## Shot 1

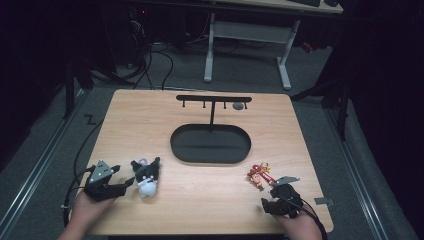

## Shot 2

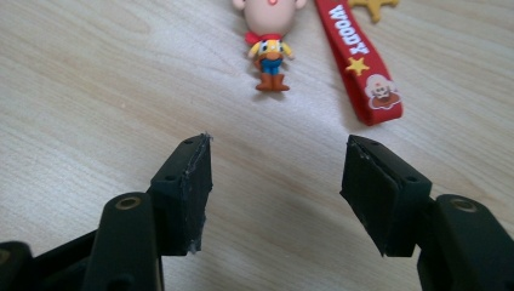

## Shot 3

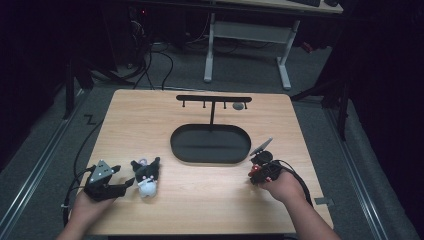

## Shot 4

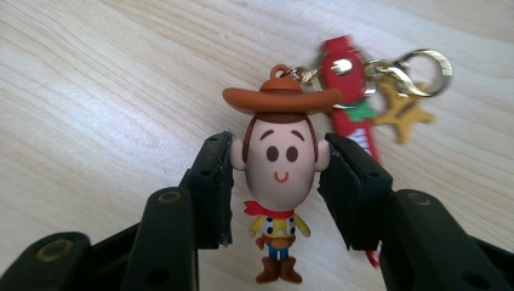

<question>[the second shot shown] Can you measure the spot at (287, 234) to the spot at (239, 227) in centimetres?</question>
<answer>2.3 cm</answer>
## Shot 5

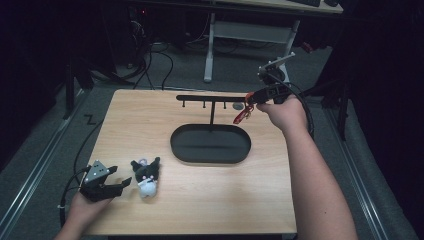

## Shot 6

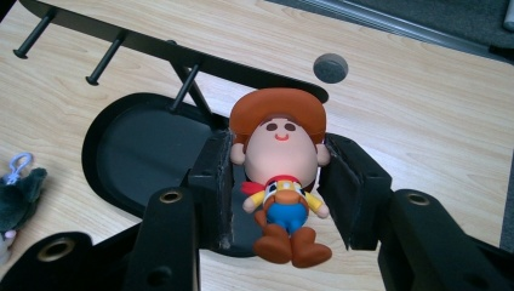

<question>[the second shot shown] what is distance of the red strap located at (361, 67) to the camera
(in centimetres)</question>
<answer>12.5 cm</answer>
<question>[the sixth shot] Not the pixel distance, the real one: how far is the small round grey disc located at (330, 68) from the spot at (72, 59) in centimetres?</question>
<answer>40.5 cm</answer>
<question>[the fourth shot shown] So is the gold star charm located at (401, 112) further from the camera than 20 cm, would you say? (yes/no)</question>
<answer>No</answer>
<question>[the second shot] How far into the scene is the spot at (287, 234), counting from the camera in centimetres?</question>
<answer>12.2 cm</answer>
